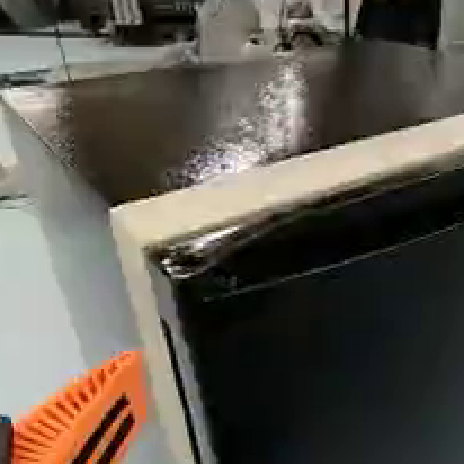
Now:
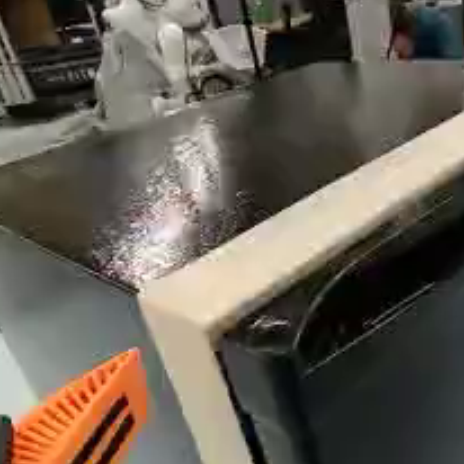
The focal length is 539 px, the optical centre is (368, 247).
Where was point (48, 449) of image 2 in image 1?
on the gripper
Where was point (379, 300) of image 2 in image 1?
[297, 258]
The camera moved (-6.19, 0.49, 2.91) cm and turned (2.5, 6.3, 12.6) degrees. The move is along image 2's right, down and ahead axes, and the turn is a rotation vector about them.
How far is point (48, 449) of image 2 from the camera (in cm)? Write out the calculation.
Same point in image 1: it moves with the camera, so can't triangulate
Depth by eye ≈ 12.9 cm
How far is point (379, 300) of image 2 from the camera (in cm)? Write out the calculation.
Same point in image 1: (297, 258)
Lens distortion: small
Without the rotation = (297, 258) rotated by (-2.5, -6.3, -12.6) degrees = (243, 304)
Parallax in x = 243 - 379 = -136 px
Pixels from centre = 243 - 368 = -125 px
Depth = (focal length * move right - pixels from centre * move ahead) / parallax = (539 * (-6.19) - (-125) * 2.91) / (-136) = (-3336.41 - (-363.75)) / (-136) = -2972.66 / (-136) = 21.9 cm
